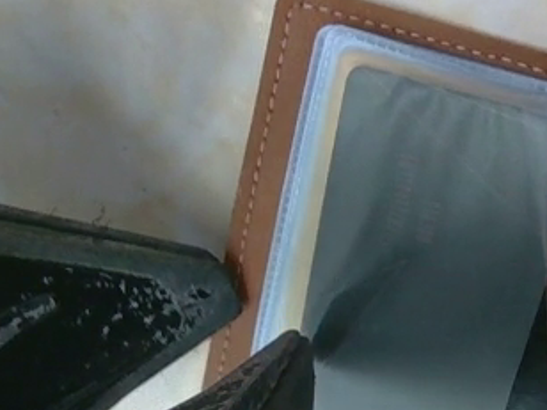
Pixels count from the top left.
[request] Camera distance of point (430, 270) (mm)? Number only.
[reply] 143
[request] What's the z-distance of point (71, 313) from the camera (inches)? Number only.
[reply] 5.8
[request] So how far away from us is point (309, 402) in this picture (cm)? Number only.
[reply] 14.5
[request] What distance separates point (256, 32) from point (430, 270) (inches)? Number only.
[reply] 2.3
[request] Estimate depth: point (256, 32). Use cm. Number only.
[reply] 16.0
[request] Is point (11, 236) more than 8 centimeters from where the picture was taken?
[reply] yes
